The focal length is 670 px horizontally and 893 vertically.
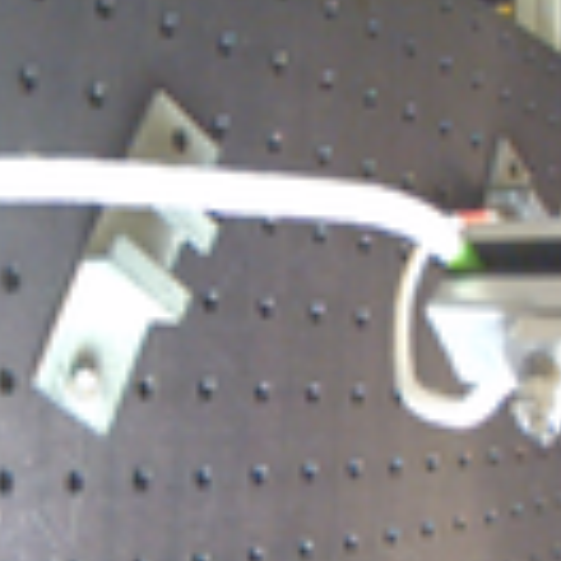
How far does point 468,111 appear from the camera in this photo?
1.082ft

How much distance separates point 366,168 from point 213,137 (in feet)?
0.26

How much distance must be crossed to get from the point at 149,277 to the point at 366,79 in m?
0.13

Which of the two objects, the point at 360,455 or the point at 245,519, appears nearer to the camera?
the point at 245,519

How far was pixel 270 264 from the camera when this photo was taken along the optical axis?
260 mm

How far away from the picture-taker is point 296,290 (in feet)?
0.88

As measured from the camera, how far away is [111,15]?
22.4cm

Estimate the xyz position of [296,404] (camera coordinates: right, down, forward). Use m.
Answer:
(0.006, 0.037, 0.266)

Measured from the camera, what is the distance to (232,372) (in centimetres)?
25.0

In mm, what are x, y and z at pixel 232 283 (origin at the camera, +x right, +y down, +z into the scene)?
(-18, 1, 251)

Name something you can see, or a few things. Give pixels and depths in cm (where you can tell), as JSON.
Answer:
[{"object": "plain grey clip", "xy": [117, 270], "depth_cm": 20.0}, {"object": "cable", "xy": [270, 188]}]

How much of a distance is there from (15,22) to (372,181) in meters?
0.16

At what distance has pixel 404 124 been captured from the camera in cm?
30.4

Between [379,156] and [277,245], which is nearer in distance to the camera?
[277,245]

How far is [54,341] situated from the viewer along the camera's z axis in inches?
8.25

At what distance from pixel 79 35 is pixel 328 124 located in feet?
0.36

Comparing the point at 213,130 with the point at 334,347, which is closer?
the point at 213,130

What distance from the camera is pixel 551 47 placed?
378 mm
